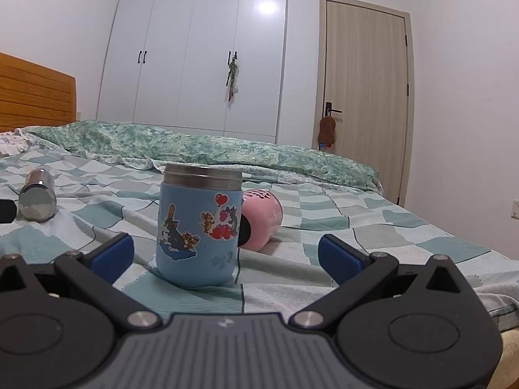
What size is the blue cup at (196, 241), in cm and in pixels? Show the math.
Real span ~ 11.0 cm
Edge pixels: (192, 287), (204, 167)
Apparent span = sqrt((204 - 192)**2 + (287 - 167)**2) = 121 px
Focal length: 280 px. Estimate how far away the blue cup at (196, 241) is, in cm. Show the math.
Depth = focal length * real span / apparent span = 280 * 11.0 / 121 = 25.5 cm
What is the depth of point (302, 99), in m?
2.244
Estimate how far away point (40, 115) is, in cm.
167.0
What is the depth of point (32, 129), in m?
1.239
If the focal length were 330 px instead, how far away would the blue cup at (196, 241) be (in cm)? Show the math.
Depth = focal length * real span / apparent span = 330 * 11.0 / 121 = 30.0 cm
